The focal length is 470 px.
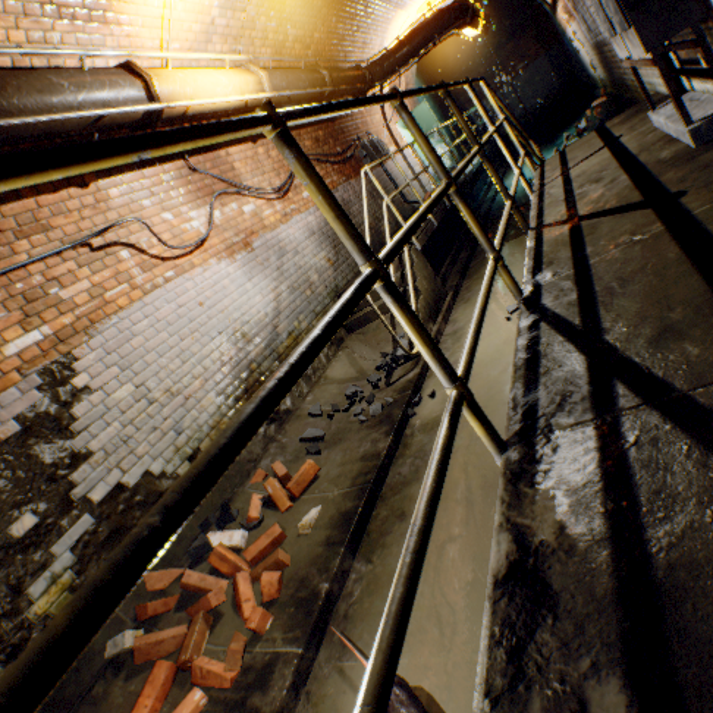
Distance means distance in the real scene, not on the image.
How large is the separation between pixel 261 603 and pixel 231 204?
4569 millimetres

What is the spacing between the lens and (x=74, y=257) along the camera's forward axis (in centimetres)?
403

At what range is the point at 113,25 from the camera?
413 cm

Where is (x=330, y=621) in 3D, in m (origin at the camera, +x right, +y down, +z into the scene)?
(-0.15, 1.58, 2.95)

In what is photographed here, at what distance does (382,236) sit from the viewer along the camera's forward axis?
912cm

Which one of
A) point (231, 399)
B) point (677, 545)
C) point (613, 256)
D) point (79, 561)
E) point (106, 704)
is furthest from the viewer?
point (231, 399)

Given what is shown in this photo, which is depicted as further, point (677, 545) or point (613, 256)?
point (613, 256)

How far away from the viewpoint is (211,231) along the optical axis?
5483 millimetres

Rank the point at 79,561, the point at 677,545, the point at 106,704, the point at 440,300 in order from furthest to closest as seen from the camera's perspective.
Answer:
the point at 440,300 → the point at 79,561 → the point at 106,704 → the point at 677,545

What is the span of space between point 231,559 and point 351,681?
139 centimetres

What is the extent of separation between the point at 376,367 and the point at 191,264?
7.80 feet

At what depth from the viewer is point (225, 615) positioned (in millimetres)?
3277

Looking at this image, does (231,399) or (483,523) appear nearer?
(483,523)

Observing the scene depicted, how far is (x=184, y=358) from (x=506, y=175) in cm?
1250

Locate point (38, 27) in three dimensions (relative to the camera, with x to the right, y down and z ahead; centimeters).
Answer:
(-250, -260, 356)

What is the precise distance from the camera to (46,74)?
3275 mm

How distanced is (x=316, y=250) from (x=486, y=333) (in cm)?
322

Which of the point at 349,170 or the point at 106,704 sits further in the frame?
the point at 349,170

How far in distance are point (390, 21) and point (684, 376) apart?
11.8 metres

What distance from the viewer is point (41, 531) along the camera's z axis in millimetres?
3250

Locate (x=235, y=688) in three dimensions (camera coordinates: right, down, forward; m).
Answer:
(-0.67, 1.84, 2.76)

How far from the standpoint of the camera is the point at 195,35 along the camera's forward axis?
5106 millimetres

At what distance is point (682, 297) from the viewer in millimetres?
1601
